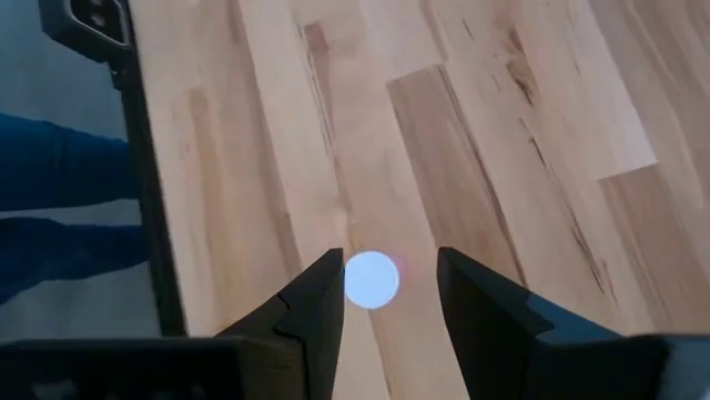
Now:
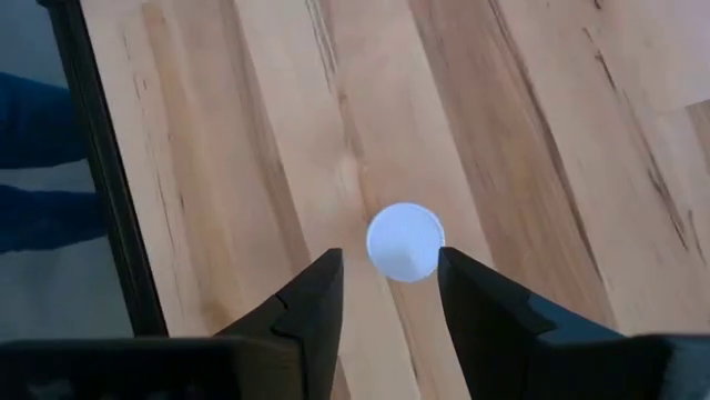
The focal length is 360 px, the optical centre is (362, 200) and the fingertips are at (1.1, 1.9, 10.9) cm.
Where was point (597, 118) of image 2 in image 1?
[532, 187]
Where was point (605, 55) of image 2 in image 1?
[537, 139]
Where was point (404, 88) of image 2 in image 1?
[384, 159]
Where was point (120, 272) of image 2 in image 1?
[157, 296]
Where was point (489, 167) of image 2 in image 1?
[449, 223]
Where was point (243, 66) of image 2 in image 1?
[262, 138]
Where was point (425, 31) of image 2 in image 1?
[401, 116]
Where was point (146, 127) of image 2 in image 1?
[185, 180]
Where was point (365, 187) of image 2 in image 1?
[352, 236]
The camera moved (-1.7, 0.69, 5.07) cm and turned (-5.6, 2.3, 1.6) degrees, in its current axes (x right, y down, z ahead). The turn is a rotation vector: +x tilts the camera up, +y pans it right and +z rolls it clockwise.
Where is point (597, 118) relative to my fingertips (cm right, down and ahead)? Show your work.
Same point in image 1: (532, 187)
Lens distortion: small
With the camera's turn undone = (532, 187) rotated by (5.6, -2.3, -1.6) degrees = (515, 148)
Disparity in x = 515 - 597 = -82 px
Pixels from centre = 515 - 362 = 153 px
Depth = (focal length · move right - pixels from centre · move ahead) / disparity = (360 · (-1.7) - 153 · 5.07) / (-82) = (-612 - 775.71) / (-82) = -1387.71 / (-82) = 16.9 cm
Right of the camera = (x - centre x) · depth / focal length = (597 - 362) · 16.9 / 360 = 11.0 cm
Down from the camera = (y - centre y) · depth / focal length = (118 - 200) · 16.9 / 360 = -3.8 cm
From the fingertips = (right, down, depth) - fingertips = (11.0, -3.8, 16.9) - (1.1, 1.9, 10.9) = (9.9, -5.7, 6.0) cm
Between the fingers? no
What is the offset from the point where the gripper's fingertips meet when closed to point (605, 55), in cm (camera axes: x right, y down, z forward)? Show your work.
Same point in image 1: (537, 139)
Lens distortion: small
With the camera's turn undone = (537, 139) rotated by (5.6, -2.3, -1.6) degrees = (521, 99)
Disparity in x = 521 - 605 = -84 px
Pixels from centre = 521 - 362 = 159 px
Depth = (focal length · move right - pixels from centre · move ahead) / disparity = (360 · (-1.7) - 159 · 5.07) / (-84) = (-612 - 806.13) / (-84) = -1418.13 / (-84) = 16.9 cm
Right of the camera = (x - centre x) · depth / focal length = (605 - 362) · 16.9 / 360 = 11.4 cm
Down from the camera = (y - centre y) · depth / focal length = (55 - 200) · 16.9 / 360 = -6.8 cm
From the fingertips = (right, down, depth) - fingertips = (11.4, -6.8, 16.9) - (1.1, 1.9, 10.9) = (10.3, -8.7, 6.0) cm
Between the fingers? no
